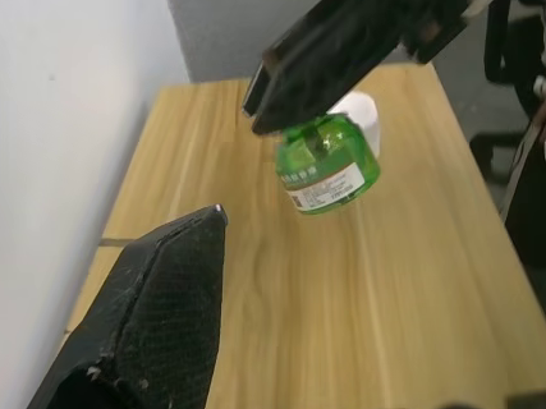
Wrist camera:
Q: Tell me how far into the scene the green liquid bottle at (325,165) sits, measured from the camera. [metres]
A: roughly 0.218m
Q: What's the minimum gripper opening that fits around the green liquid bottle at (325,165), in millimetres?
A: roughly 41mm
